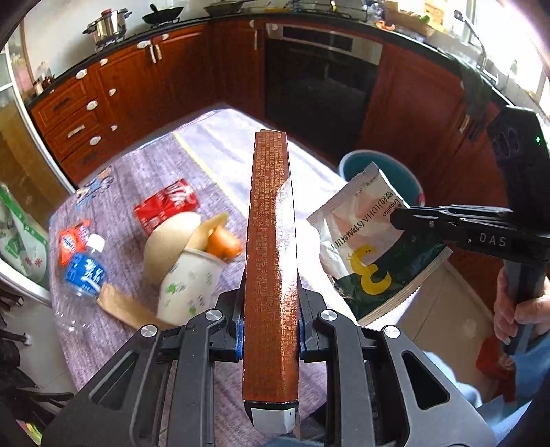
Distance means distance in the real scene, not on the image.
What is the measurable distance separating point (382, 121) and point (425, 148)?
18.3cm

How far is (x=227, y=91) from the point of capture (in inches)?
49.36

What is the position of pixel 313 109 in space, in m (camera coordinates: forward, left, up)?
(0.854, -0.206, 0.522)

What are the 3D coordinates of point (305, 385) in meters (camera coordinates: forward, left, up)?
(0.185, -0.042, -0.183)

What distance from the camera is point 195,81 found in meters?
1.135

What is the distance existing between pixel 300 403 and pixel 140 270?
0.899ft

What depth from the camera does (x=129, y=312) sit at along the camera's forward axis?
22.4cm

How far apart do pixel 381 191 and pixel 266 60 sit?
1.038 meters

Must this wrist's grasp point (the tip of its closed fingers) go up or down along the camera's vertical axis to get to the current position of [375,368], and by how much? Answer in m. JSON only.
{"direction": "down", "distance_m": 0.023}

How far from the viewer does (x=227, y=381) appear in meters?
0.188

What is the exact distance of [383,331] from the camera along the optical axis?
6.7 centimetres

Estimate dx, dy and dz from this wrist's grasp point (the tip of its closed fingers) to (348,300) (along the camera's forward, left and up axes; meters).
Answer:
(0.051, -0.076, -0.038)

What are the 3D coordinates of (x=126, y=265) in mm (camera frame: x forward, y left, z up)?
(264, 216, -64)

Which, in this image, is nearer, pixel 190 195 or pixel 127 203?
pixel 190 195

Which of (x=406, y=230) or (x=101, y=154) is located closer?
(x=406, y=230)

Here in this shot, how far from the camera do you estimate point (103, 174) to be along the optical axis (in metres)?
0.376

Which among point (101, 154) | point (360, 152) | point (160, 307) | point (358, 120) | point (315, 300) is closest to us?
point (315, 300)

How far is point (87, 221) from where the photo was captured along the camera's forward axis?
0.296 metres

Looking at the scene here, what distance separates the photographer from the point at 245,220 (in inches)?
12.27

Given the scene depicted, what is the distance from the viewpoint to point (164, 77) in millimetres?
969

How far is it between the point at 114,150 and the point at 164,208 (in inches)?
49.49

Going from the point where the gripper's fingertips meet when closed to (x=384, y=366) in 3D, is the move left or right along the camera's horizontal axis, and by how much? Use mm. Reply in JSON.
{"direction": "right", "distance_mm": 42}

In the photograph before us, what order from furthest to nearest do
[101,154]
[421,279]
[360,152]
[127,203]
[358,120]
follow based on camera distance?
[101,154]
[358,120]
[360,152]
[127,203]
[421,279]

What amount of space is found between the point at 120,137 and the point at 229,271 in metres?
1.329

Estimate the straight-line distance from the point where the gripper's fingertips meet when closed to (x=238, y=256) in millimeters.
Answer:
154

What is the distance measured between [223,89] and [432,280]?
5.580ft

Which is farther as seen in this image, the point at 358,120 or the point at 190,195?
the point at 358,120
